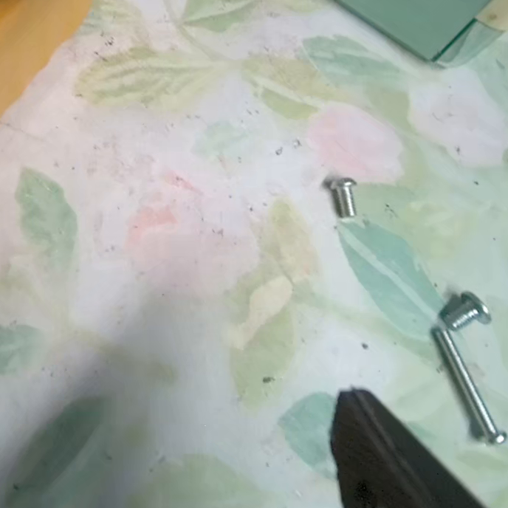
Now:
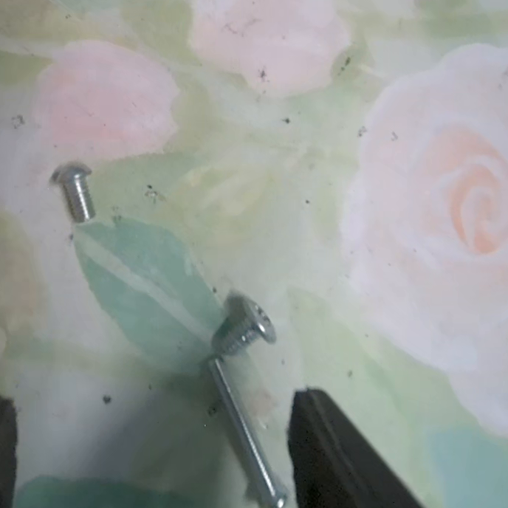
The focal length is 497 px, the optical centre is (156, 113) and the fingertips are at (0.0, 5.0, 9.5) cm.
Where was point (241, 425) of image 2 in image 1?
[465, 381]
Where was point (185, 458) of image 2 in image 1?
[422, 399]
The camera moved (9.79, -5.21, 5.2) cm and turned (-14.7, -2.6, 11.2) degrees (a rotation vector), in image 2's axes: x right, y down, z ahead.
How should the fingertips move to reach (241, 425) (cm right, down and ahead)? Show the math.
In image 1: (465, 381)
Lens distortion: small
Without the rotation = (465, 381) rotated by (14.7, 2.6, -11.2) degrees = (502, 178)
Parallax in x = 502 − 241 = 261 px
Pixels from centre = 502 − 156 = 346 px
Depth = (focal length × move right − pixels from centre × move ahead) / parallax = (497 × 9.79 − 346 × 5.2) / 261 = (4865.63 − 1799.2) / 261 = 3066.43 / 261 = 11.7 cm
Right of the camera ≈ 2.0 cm
Down from the camera ≈ 6.8 cm
From the fingertips = (right, down, depth) − fingertips = (2.0, 6.8, 11.7) − (0.0, 5.0, 9.5) = (2.0, 1.8, 2.2) cm
Is that point where the fingertips would close? no
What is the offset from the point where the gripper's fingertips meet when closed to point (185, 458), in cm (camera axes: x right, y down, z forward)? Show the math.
In image 1: (422, 399)
Lens distortion: small
Without the rotation = (422, 399) rotated by (14.7, 2.6, -11.2) degrees = (461, 201)
Parallax in x = 461 − 185 = 276 px
Pixels from centre = 461 − 156 = 305 px
Depth = (focal length × move right − pixels from centre × move ahead) / parallax = (497 × 9.79 − 305 × 5.2) / 276 = (4865.63 − 1586) / 276 = 3279.63 / 276 = 11.9 cm
Right of the camera ≈ 0.7 cm
Down from the camera ≈ 7.7 cm
From the fingertips = (right, down, depth) − fingertips = (0.7, 7.7, 11.9) − (0.0, 5.0, 9.5) = (0.7, 2.7, 2.4) cm
Is that point where the fingertips would close? no
